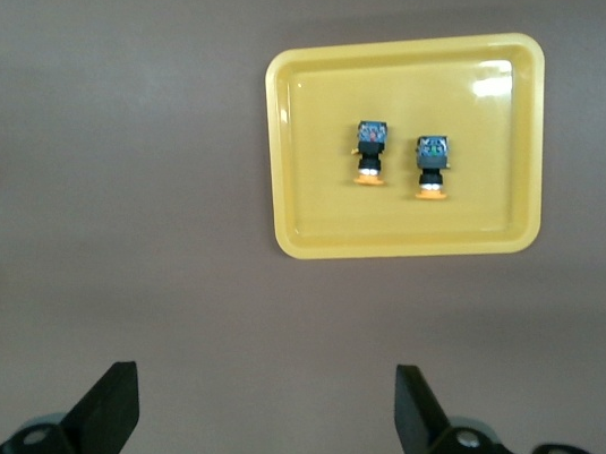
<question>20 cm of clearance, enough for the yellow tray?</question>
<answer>Nope.</answer>
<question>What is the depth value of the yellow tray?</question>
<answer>55.0 cm.</answer>
